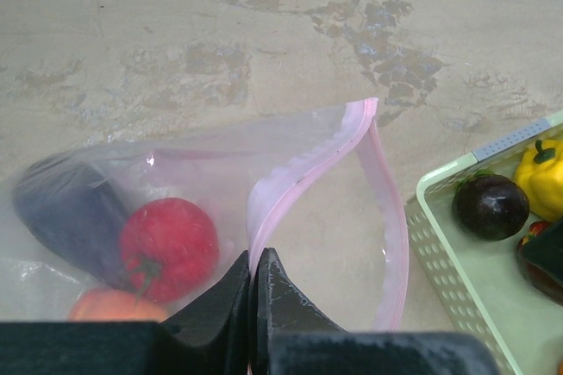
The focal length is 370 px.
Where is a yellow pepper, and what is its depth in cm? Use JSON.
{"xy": [552, 170], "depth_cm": 33.5}
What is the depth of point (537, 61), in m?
0.44
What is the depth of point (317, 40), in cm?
43.3
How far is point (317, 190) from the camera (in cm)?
38.6
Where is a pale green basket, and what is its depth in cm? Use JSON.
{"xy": [534, 332], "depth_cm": 35.3}
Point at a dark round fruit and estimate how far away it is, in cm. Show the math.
Position in the image: (491, 207)
Edges: (460, 187), (522, 225)
Apparent size = √((522 - 460)² + (225 - 187)²) = 73 px
Real size ≈ 6.3 cm
Distance = focal length · real size / apparent size = 370 · 6.3 / 73 = 31.9 cm
